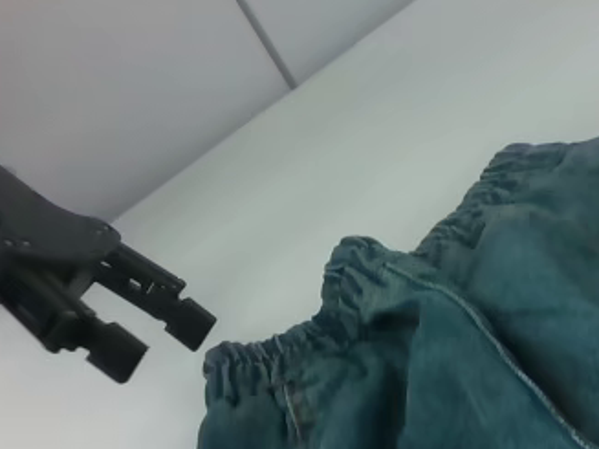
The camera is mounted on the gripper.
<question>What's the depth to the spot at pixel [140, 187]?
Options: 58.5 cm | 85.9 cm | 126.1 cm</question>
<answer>85.9 cm</answer>
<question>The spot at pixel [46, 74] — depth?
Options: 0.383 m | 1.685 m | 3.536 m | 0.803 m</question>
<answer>0.803 m</answer>
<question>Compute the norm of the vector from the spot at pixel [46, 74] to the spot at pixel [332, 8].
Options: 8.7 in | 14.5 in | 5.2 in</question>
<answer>8.7 in</answer>
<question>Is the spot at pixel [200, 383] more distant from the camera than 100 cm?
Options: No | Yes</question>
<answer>No</answer>
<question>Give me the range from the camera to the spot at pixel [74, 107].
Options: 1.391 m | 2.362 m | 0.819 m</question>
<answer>0.819 m</answer>
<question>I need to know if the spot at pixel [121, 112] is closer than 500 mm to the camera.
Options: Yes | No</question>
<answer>No</answer>
